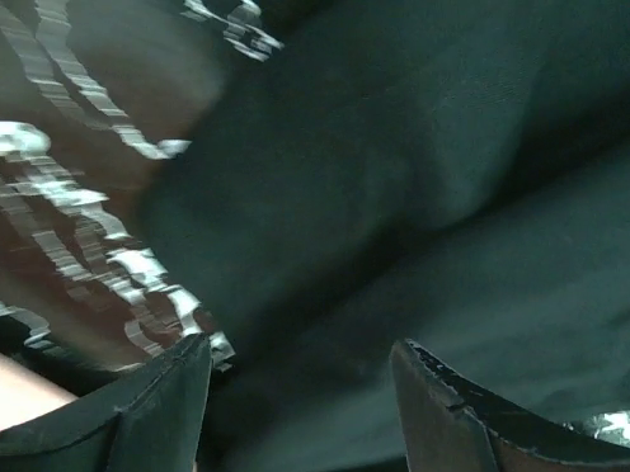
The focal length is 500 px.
Question: Would the tool's pointing direction hit within 3 cm of the black cloth at (x=464, y=166)? Format: JSON
Answer: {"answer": false}

Question: In gripper-forward terms, how far away is the black cloth at (x=464, y=166) from the tips? Use centimetres. Format: JSON
Answer: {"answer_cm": 4.9}

